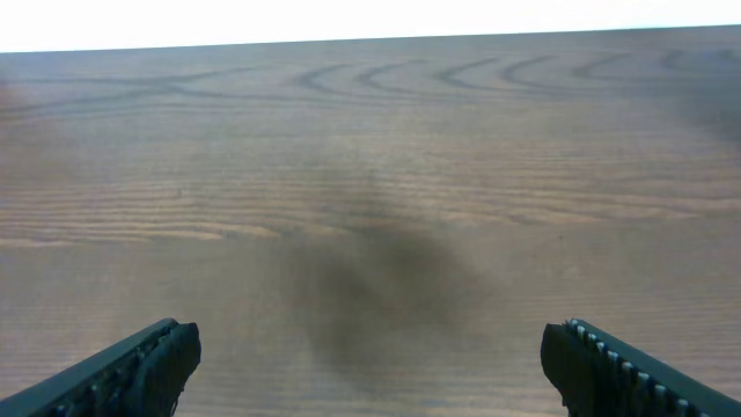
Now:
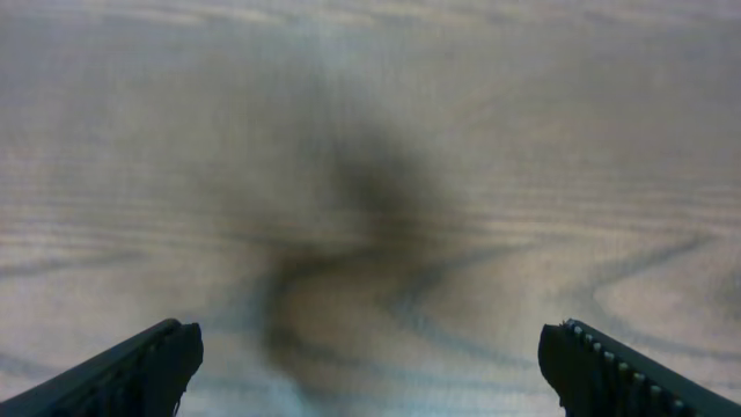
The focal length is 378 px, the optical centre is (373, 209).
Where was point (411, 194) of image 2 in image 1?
[371, 382]
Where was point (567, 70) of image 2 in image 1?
[498, 267]
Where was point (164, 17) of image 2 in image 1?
[195, 234]
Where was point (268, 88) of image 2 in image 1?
[266, 291]
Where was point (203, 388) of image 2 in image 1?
out of view
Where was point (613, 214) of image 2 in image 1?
[534, 398]
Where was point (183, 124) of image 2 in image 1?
[201, 323]
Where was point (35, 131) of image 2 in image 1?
[94, 331]
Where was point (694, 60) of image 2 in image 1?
[599, 255]
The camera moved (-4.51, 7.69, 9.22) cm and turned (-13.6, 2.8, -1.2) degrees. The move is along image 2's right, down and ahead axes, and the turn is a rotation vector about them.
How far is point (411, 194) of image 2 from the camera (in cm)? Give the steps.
In image 1: (371, 382)
Lens distortion: small
Without the rotation = (371, 382) rotated by (13.6, -2.8, 1.2) degrees = (351, 282)
Shift in y = 282 - 194 = 88 px
Pixels from centre = 282 - 209 = 73 px
Depth = (focal length * move down - pixels from centre * move ahead) / shift = (378 * 7.69 - 73 * 9.22) / 88 = (2906.82 - 673.06) / 88 = 2233.76 / 88 = 25.4 cm
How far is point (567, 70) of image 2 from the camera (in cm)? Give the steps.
In image 1: (498, 267)
Lens distortion: small
Without the rotation = (498, 267) rotated by (13.6, -2.8, 1.2) degrees = (476, 179)
Shift in y = 179 - 70 = 109 px
Pixels from centre = 179 - 209 = -30 px
Depth = (focal length * move down - pixels from centre * move ahead) / shift = (378 * 7.69 - (-30) * 9.22) / 109 = (2906.82 - (-276.6)) / 109 = 3183.42 / 109 = 29.2 cm
